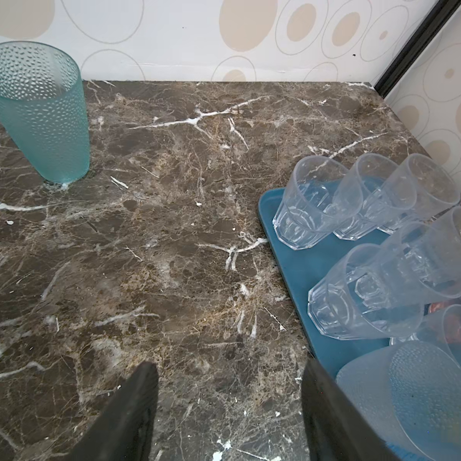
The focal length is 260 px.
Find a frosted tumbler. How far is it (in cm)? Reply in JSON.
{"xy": [27, 75], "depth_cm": 25.2}
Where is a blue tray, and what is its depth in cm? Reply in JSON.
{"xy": [304, 264], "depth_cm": 34.1}
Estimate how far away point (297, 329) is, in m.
0.304
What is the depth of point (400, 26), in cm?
56.1
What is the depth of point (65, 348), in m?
0.237
